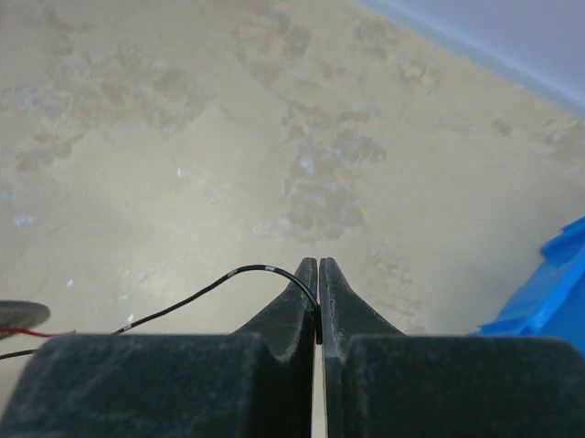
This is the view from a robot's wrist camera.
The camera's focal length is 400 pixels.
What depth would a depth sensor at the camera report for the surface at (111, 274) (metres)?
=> 0.402
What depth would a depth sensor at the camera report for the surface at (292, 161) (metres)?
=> 0.442
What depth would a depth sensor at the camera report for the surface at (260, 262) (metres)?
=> 0.403
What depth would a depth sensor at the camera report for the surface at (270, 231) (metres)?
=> 0.414
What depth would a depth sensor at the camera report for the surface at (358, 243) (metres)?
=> 0.407
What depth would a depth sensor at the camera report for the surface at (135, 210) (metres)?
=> 0.425
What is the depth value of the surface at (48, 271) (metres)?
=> 0.404
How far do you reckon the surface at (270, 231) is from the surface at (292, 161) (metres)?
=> 0.085
